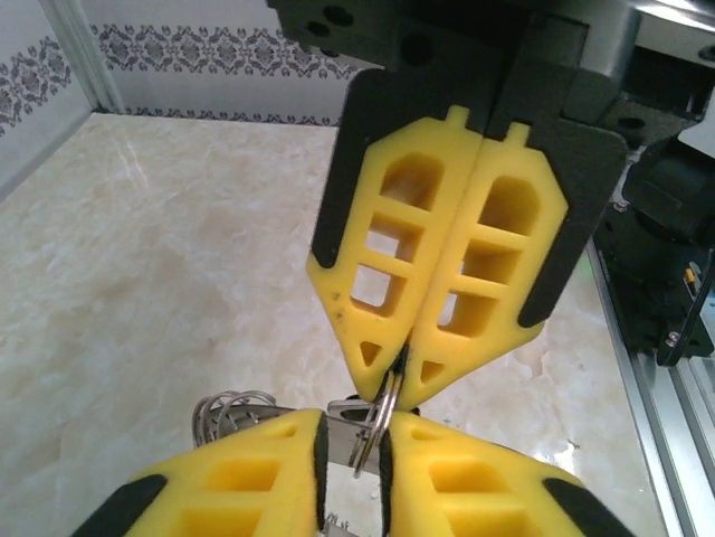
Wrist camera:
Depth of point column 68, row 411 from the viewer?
Looks like 36.0 centimeters.

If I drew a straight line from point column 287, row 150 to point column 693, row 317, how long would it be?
Roughly 49.1 centimeters.

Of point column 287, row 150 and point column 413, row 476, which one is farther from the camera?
Point column 287, row 150, by depth.

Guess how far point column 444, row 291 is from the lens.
Somewhere near 9.3 centimeters.

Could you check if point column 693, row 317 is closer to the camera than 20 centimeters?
No

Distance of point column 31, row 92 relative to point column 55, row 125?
Somewhere around 5.5 centimeters.

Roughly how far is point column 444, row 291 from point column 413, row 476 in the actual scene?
About 3.9 centimeters.

